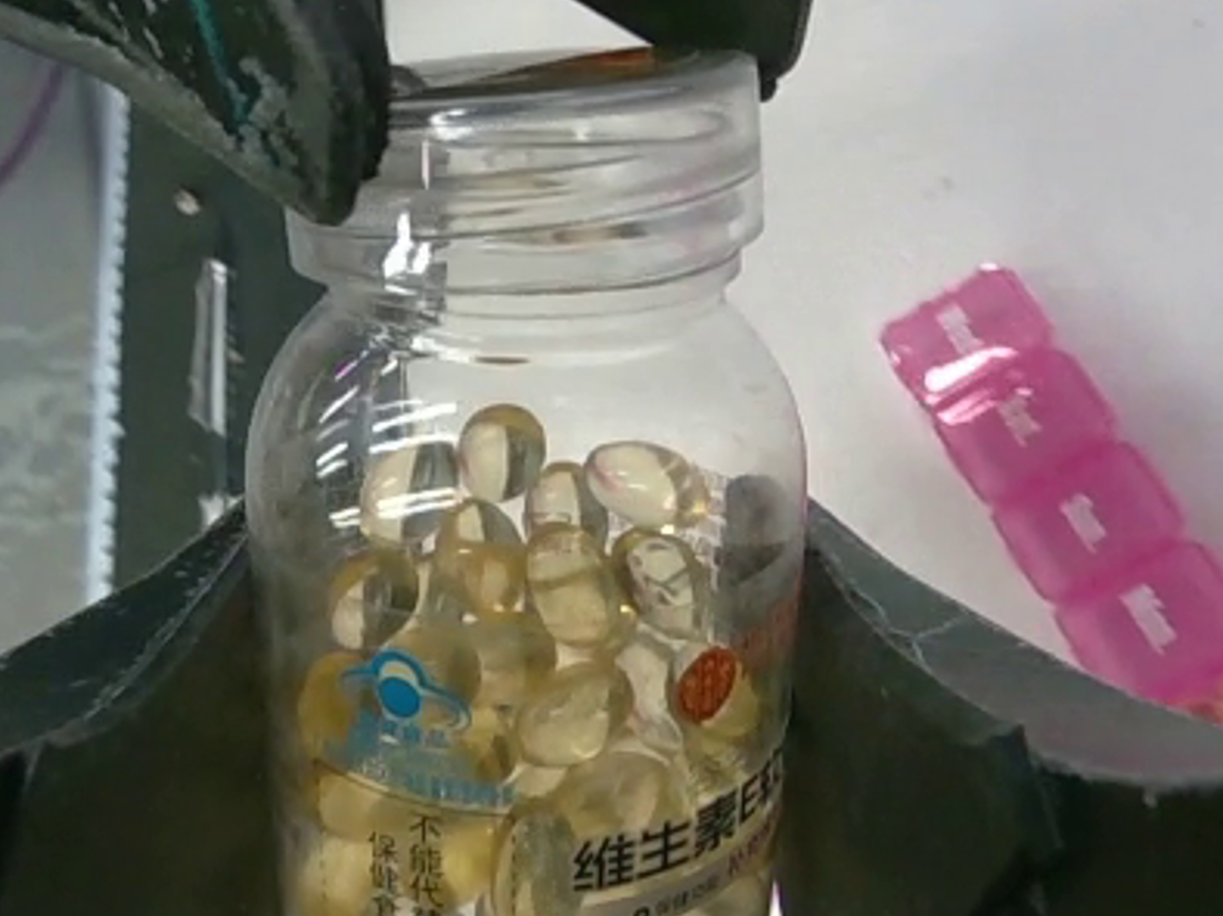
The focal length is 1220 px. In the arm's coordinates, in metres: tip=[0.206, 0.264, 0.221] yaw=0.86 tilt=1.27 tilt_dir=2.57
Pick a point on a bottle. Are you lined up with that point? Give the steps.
Bottle: at (529, 489)
Where the gripper would land if lowered vertically: (848, 660)
Offset right in the picture ≈ 0.025 m (as if seen from straight overhead; perspective puts the point's pixel left of the landing spot)
Offset up in the picture ≈ -0.015 m (as if seen from straight overhead; perspective puts the point's pixel above the landing spot)
Picture right, in the arm's axes = (cos(yaw), sin(yaw)) = (cos(0.86), sin(0.86)) = (0.652, 0.758)
Picture up, in the arm's axes = (-sin(yaw), cos(yaw)) = (-0.758, 0.652)
Move = offset right * picture right + offset up * picture up = 0.025 * (0.652, 0.758) + (-0.015) * (-0.758, 0.652) = (0.028, 0.009) m
Goal = tip + move = (0.206, 0.264) + (0.028, 0.009) = (0.234, 0.273) m
Length of the move = sqrt(0.028^2 + 0.009^2) = 0.029 m
Lined up (within 0.02 m)? 0.029 >= 0.02, so no
